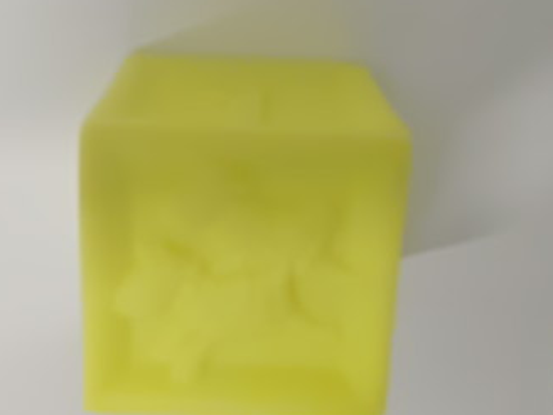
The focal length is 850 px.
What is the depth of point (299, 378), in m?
0.149
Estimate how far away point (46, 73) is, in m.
0.189
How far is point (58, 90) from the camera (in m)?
0.190
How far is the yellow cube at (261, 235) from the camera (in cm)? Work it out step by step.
Real span ≈ 5.3 cm
Edge pixels: (81, 232), (400, 239)
Span in pixels = sqrt((400 - 81)^2 + (239 - 232)^2) = 319 px
Depth = focal length * real span / span in pixels = 850 * 5.3 / 319 = 14.1 cm
